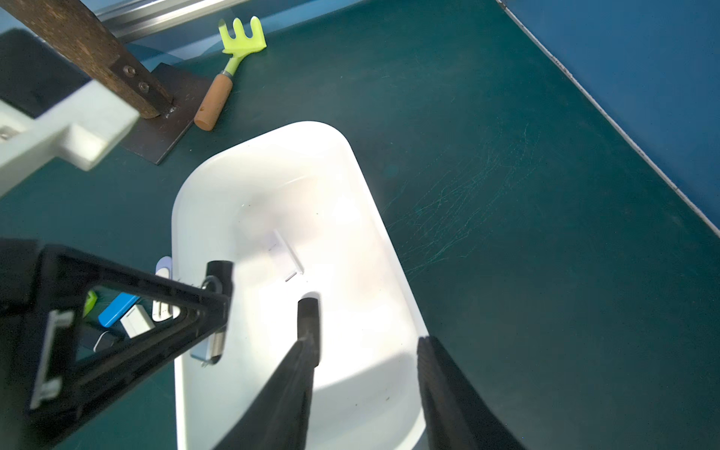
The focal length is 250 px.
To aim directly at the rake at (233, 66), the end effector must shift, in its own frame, up.
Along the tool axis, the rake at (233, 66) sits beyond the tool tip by 15 inches.
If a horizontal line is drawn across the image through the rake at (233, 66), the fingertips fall below it.
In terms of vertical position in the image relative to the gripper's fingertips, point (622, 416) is further down.
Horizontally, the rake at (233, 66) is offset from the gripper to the left.
